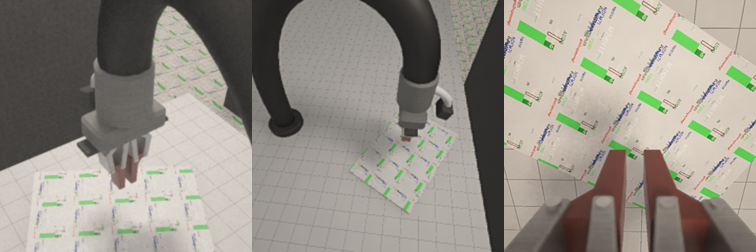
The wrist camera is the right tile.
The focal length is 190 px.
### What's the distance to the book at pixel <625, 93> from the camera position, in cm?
approximately 15.8 centimeters

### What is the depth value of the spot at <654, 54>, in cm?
approximately 14.7 centimeters

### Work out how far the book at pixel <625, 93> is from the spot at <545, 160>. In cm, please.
approximately 10.1 centimeters

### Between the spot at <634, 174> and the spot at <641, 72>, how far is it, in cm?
approximately 9.6 centimeters

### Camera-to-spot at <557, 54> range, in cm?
approximately 14.8 centimeters

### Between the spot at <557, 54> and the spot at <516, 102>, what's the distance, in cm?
approximately 5.5 centimeters

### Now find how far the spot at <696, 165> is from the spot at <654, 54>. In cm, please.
approximately 10.8 centimeters

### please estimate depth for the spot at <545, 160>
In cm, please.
approximately 18.2 centimeters

